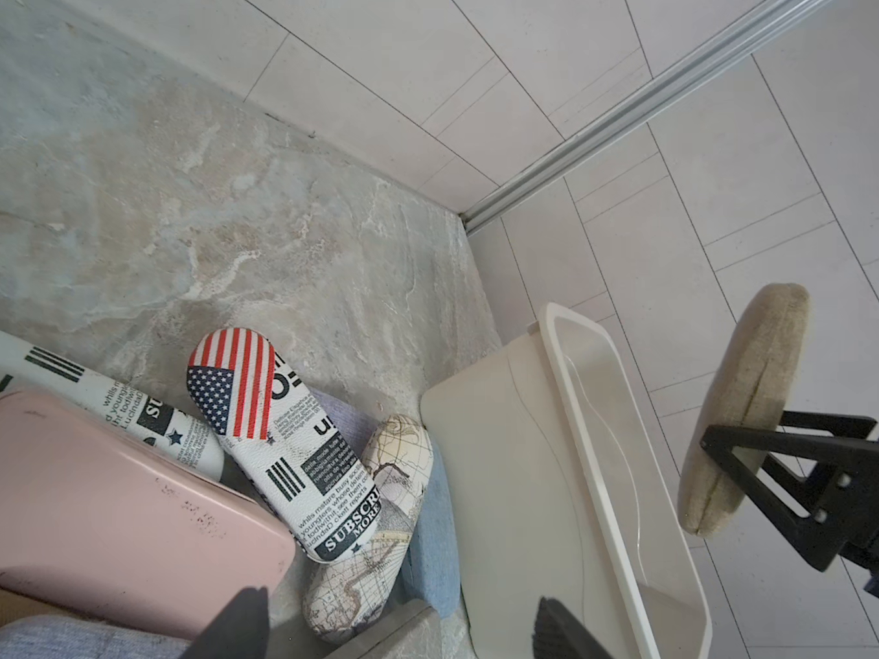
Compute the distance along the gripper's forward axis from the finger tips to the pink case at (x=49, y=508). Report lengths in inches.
Roughly 3.0 in
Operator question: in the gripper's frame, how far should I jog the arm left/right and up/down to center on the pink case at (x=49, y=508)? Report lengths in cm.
Left 15.2 cm and down 5.1 cm
